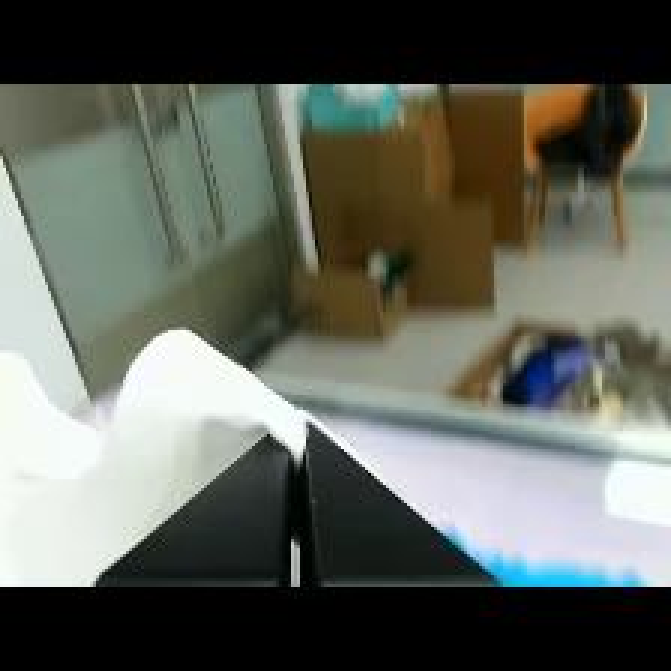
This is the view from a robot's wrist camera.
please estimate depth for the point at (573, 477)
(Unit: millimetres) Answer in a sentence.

The distance from the camera to the point at (573, 477) comes out to 1030 millimetres.

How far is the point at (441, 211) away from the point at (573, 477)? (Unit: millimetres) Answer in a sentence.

A straight line from the point at (441, 211) to the point at (573, 477) would be 1924 millimetres long.

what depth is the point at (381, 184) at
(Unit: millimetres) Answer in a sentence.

From where the picture was taken, the point at (381, 184) is about 2796 millimetres away.

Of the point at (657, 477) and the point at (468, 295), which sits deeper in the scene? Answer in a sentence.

Of the point at (657, 477) and the point at (468, 295), the more distant from the viewpoint is the point at (468, 295).

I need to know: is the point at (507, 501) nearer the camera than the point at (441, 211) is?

Yes.

